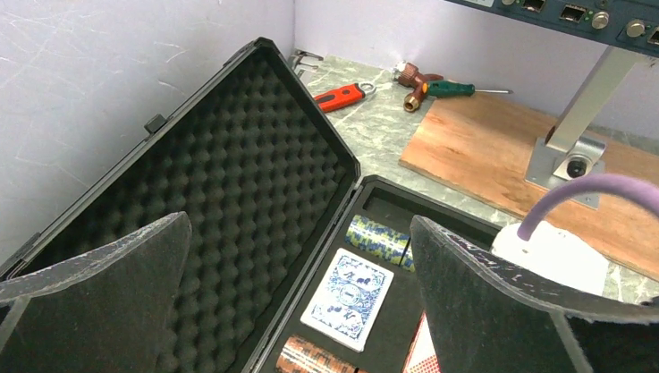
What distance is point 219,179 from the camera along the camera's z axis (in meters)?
0.384

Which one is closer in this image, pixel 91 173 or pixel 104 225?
pixel 104 225

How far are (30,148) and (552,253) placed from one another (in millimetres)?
370

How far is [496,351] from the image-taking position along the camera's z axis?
82 mm

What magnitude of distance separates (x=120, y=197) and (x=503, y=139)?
0.545 meters

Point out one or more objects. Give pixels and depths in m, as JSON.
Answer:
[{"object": "blue-backed deck", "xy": [347, 287], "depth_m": 0.407}]

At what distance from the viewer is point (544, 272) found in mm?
201

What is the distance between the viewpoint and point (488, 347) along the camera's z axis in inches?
3.39

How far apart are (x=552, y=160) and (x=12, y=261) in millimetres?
651

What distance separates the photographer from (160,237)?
12.1cm

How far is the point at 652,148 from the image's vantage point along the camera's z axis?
0.636m

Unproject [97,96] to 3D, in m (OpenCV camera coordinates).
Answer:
(-0.209, -0.082, 0.337)

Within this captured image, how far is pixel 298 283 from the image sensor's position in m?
0.411

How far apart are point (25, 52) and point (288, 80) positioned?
0.248 metres

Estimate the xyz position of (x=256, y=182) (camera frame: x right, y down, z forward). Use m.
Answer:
(-0.080, -0.005, 0.417)

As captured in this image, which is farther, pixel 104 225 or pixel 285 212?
pixel 285 212

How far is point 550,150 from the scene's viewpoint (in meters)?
0.598

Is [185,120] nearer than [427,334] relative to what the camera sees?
Yes
